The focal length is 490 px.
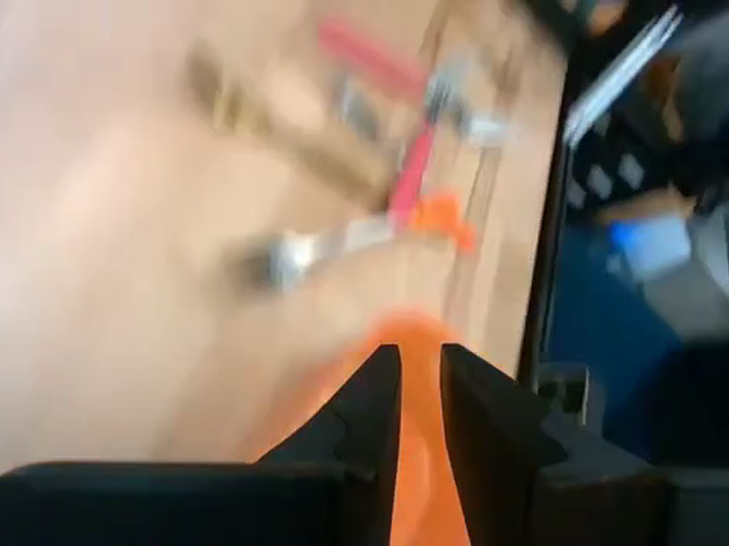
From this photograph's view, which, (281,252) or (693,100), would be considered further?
(693,100)

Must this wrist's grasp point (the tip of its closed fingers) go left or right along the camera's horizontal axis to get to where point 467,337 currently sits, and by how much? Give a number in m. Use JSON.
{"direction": "right", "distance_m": 0.066}

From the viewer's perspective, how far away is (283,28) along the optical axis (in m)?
0.340

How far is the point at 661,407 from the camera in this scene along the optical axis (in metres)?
0.622

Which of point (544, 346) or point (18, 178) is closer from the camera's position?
point (18, 178)

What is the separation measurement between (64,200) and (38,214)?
1.3 centimetres

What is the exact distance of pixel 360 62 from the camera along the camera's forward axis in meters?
0.376

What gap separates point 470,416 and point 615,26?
620 mm

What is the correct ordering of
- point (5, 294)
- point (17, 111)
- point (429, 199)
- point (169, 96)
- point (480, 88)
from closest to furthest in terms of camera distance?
point (5, 294) < point (17, 111) < point (169, 96) < point (429, 199) < point (480, 88)

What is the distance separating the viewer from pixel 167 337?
0.245 metres

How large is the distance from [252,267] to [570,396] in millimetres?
250

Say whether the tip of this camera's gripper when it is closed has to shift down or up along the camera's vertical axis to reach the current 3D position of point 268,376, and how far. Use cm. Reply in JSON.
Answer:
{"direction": "down", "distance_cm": 3.7}

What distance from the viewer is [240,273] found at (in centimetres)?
27.6

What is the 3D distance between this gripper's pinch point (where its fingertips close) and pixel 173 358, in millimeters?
173

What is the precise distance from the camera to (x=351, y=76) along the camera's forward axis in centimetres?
36.7

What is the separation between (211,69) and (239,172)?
0.066 m

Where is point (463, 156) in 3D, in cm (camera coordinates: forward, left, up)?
(42.3, -8.6, 10.0)

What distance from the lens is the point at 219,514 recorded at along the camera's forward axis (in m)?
0.036

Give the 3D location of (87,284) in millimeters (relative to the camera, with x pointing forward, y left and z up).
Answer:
(230, 129, -5)

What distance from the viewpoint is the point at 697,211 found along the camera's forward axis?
0.707m

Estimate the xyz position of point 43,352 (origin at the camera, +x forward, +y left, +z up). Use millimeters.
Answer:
(213, 139, -35)

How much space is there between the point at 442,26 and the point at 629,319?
485mm

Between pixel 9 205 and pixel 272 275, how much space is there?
0.420ft

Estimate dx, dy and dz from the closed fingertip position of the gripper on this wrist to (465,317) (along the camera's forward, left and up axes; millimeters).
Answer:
(265, -65, -14)

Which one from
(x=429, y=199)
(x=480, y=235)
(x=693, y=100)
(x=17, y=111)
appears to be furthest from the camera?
(x=693, y=100)

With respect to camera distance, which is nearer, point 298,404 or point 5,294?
point 5,294

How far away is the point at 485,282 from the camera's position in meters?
0.398
